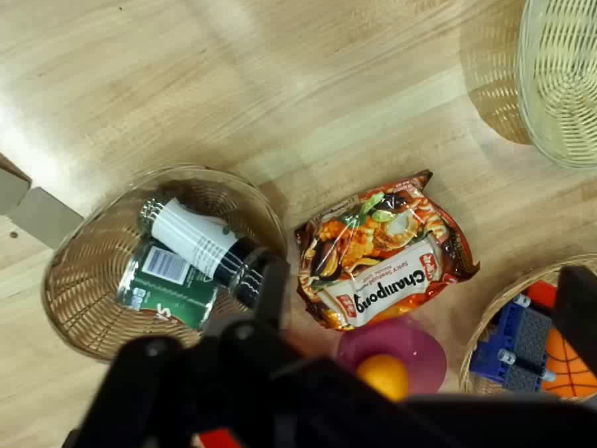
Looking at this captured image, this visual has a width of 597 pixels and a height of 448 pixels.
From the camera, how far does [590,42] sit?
40.7 centimetres

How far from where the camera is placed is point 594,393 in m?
0.47

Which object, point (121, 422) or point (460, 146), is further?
point (460, 146)

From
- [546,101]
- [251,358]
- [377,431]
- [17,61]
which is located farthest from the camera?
[546,101]

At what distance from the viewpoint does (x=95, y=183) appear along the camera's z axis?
439 millimetres

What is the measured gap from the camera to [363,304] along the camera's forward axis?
1.482 feet

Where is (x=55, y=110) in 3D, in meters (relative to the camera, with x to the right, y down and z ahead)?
(-0.196, -0.092, 0.412)

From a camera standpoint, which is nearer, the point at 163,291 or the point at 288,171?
the point at 163,291

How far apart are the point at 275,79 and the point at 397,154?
0.13 meters

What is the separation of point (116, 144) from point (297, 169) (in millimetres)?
154

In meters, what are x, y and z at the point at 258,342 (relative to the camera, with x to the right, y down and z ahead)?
(-0.009, 0.027, 0.110)

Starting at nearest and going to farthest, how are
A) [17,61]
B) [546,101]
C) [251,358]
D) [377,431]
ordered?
[377,431] < [251,358] < [17,61] < [546,101]

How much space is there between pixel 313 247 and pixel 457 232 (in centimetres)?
13.5

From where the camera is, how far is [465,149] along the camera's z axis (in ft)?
1.45

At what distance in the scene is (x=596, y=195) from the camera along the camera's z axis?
47.1 cm

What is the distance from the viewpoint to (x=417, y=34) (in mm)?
399

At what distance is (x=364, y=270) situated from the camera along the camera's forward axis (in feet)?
1.44

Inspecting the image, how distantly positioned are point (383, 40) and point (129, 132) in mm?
226

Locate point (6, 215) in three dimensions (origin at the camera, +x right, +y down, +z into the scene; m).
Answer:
(-0.254, -0.008, 0.446)

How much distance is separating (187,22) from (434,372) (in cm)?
43.1

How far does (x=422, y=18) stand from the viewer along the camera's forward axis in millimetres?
394

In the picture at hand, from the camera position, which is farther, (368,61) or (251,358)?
(368,61)

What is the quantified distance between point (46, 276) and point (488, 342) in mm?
404
